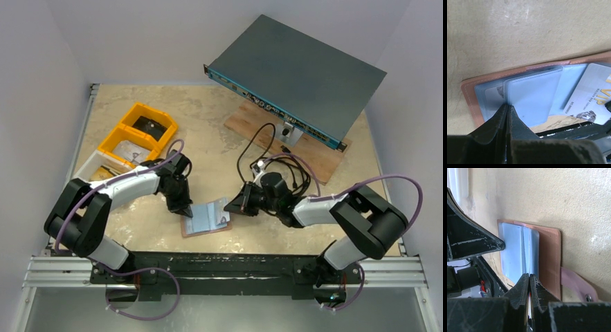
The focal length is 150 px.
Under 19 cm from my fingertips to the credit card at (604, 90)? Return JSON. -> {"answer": true}
